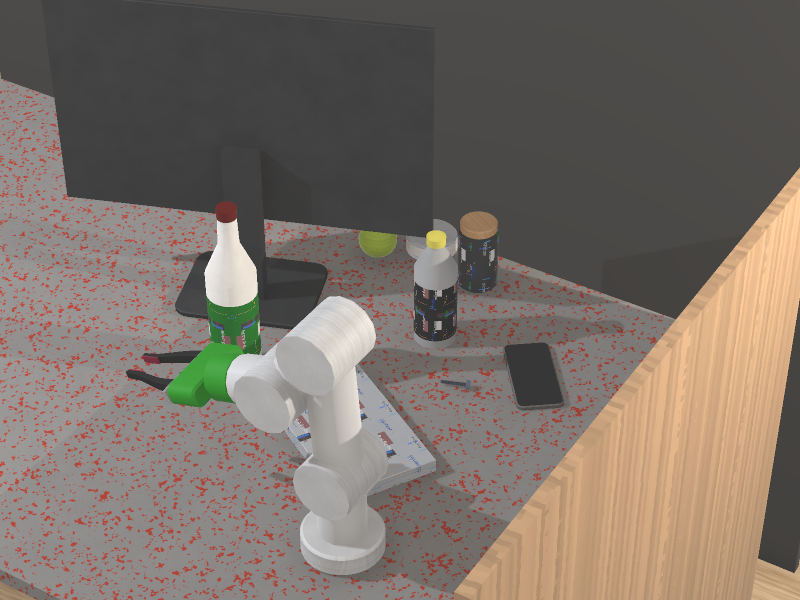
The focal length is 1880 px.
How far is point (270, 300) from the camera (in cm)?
299.1
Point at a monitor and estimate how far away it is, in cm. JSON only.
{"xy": [247, 125], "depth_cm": 282.6}
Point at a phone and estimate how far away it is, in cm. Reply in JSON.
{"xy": [533, 376], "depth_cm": 284.3}
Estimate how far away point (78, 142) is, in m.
2.908
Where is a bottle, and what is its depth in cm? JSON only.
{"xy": [435, 294], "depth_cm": 284.4}
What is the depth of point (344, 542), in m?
2.518
